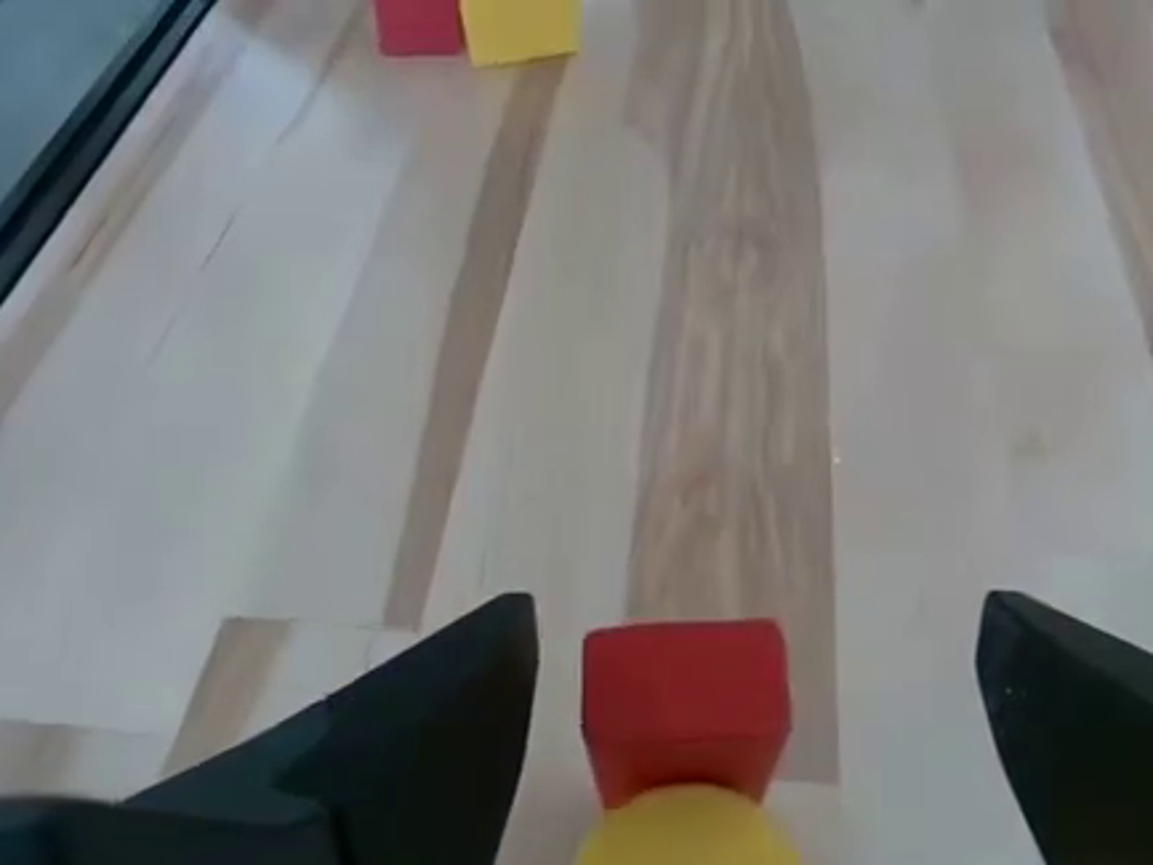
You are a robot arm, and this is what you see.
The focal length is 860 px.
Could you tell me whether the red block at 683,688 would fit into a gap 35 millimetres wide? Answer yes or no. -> yes
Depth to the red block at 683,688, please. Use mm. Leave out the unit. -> 101
